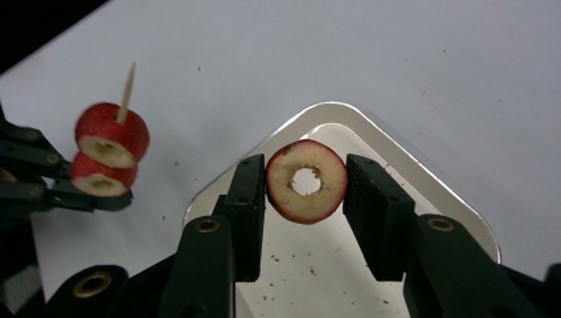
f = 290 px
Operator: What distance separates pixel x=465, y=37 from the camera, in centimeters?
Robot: 21.7 centimeters
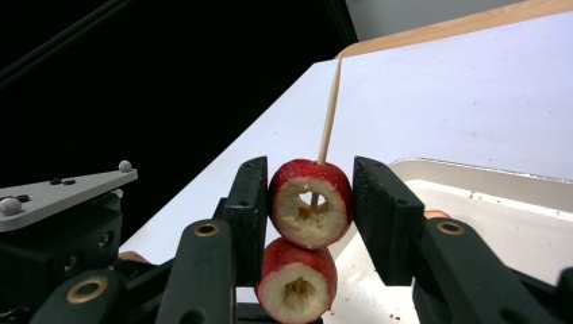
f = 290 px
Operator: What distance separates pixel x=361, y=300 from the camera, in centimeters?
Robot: 18.4 centimeters
